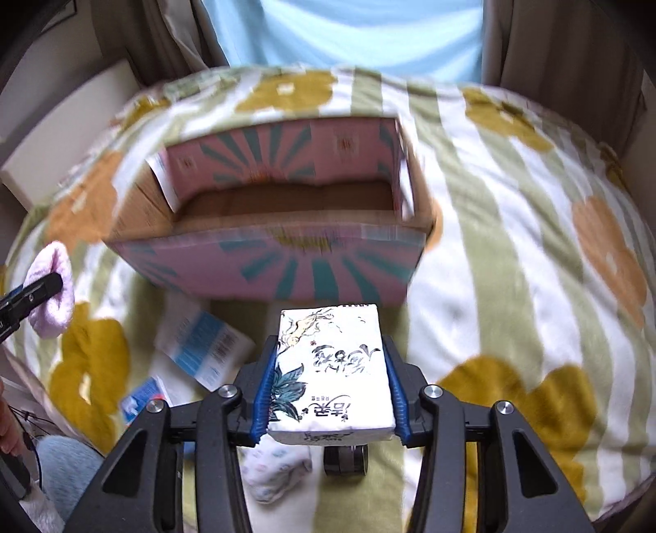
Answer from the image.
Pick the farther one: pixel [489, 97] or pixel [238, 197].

Pixel [489, 97], by depth.

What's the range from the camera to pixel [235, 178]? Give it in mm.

It's roughly 338 millimetres from the lens.

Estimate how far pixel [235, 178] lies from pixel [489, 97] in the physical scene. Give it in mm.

It's about 743 millimetres.

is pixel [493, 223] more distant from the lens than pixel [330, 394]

Yes

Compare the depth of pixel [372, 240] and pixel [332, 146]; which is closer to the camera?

The nearer one is pixel [372, 240].

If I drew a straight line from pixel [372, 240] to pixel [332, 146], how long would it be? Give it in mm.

Best guess: 175 millimetres.

